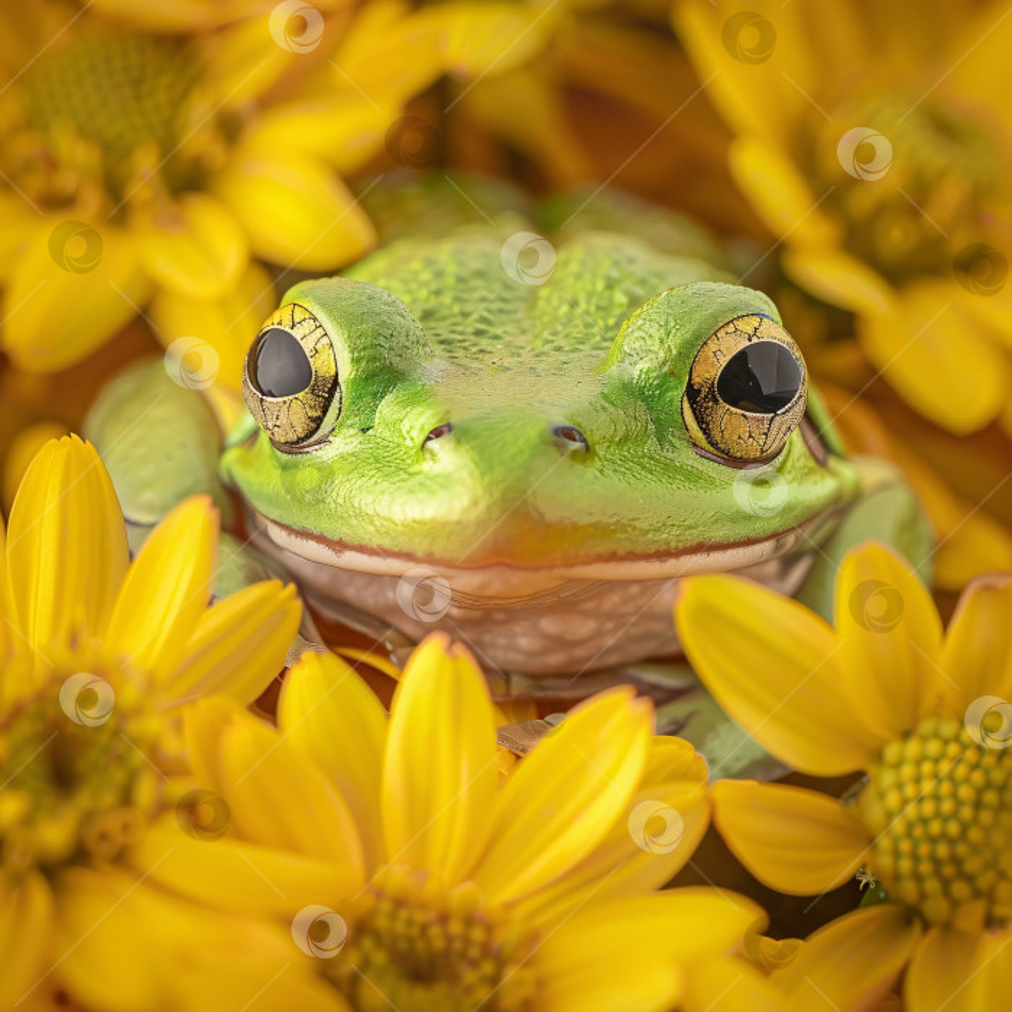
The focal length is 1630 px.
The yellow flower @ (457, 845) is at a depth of 0.077 m.
